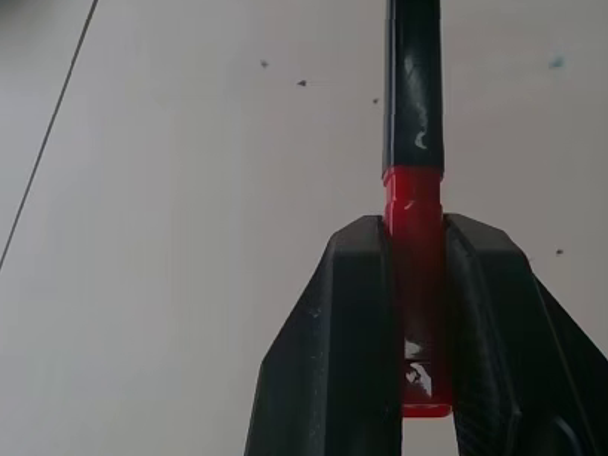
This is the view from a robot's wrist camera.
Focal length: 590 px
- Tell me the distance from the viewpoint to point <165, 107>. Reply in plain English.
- Point <165, 107> sits about 20.7 centimetres away.
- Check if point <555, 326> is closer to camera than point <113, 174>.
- Yes.
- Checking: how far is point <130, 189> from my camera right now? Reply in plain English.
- Maybe 19.9 centimetres.
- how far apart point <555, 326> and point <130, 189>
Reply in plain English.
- They're about 16.1 centimetres apart.
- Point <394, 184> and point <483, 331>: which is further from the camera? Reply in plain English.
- Farther: point <394, 184>
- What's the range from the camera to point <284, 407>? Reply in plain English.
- Roughly 6.3 centimetres from the viewpoint.
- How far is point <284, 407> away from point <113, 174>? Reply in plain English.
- That's roughly 16.0 centimetres.
